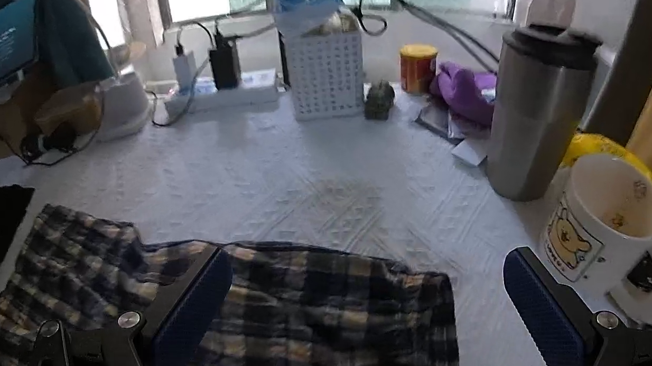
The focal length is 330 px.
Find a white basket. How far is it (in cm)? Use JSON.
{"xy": [325, 66], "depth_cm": 38.6}
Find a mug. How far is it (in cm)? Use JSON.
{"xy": [610, 215], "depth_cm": 24.0}
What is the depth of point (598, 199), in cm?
23.9
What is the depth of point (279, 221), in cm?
29.5
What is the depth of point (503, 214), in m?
0.29
